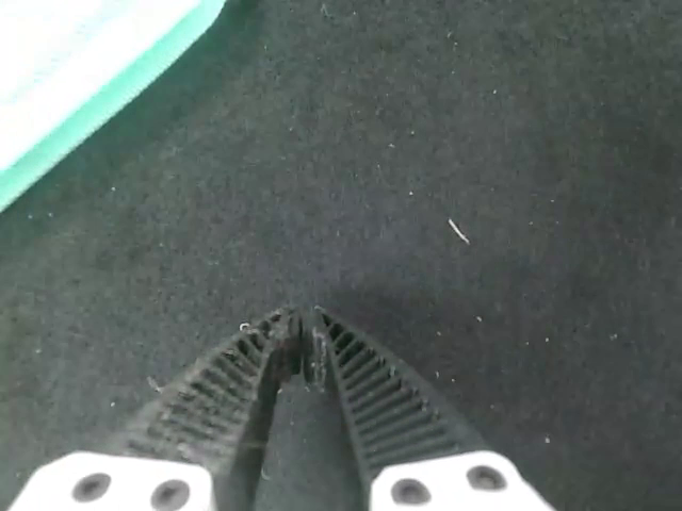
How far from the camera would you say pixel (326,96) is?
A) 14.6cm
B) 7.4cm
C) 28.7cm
A
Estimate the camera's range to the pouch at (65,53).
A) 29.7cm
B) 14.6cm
B
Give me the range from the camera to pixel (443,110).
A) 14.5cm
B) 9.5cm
A
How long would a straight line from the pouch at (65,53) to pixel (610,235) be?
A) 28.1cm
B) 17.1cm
B
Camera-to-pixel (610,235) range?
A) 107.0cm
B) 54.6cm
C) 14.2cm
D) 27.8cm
C
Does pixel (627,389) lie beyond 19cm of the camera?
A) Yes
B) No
B
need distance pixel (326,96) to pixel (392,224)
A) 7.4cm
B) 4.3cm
B
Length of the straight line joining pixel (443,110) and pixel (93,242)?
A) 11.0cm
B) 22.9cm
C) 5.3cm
A
